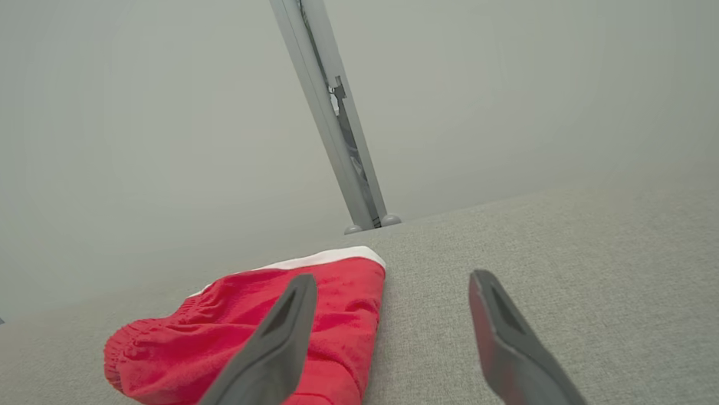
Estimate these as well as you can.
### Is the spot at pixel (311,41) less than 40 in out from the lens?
yes

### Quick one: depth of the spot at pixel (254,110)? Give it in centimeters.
65.8 cm

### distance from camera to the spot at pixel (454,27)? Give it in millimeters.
577 mm

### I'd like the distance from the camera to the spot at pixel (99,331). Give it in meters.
0.391 m

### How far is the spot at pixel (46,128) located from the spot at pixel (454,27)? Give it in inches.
28.1 in

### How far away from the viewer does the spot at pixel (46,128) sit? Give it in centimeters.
71.1 cm

